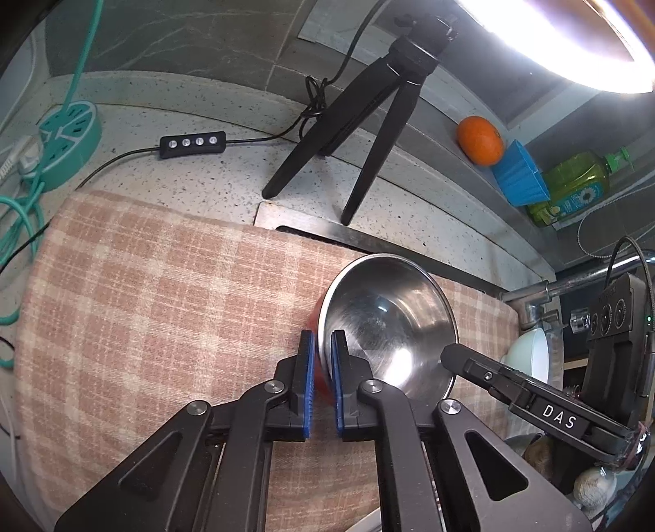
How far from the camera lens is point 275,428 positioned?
65 mm

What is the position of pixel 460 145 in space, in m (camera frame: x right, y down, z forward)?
(0.188, -0.174, 0.277)

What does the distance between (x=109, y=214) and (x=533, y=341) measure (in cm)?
44.5

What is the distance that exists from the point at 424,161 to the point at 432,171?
19 millimetres

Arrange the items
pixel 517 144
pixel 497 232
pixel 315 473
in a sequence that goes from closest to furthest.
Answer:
1. pixel 315 473
2. pixel 517 144
3. pixel 497 232

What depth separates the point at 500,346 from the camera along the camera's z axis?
11.00 inches

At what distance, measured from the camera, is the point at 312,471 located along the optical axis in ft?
0.458

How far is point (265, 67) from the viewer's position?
185 millimetres

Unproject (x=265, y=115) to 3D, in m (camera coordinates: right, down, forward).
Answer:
(-0.063, -0.171, 0.232)

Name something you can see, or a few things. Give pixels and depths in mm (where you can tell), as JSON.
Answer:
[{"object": "checked cloth", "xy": [163, 295], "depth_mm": 141}, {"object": "teal power strip", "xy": [66, 145]}, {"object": "black tripod", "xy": [348, 131]}, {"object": "green soap bottle", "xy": [573, 186]}]

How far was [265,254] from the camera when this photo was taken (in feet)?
0.596

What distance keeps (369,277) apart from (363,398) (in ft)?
0.343

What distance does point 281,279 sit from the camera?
0.594 ft

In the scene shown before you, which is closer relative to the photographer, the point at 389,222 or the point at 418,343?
the point at 418,343

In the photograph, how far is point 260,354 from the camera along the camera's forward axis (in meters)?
0.157

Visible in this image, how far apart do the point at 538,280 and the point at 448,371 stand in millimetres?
608

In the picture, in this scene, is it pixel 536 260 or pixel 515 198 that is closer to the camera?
pixel 515 198

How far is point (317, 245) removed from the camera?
204 millimetres
